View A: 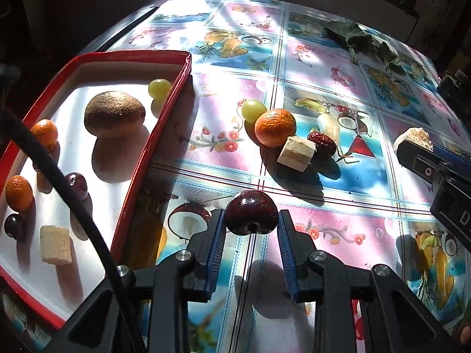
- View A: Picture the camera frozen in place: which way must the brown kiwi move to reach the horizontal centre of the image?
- right
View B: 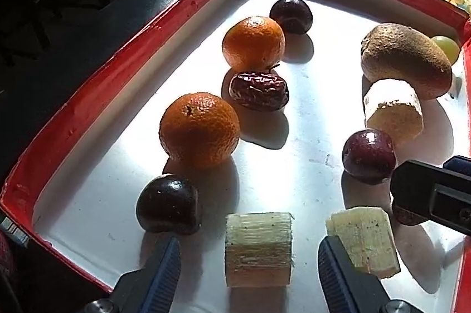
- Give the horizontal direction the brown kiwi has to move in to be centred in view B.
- left
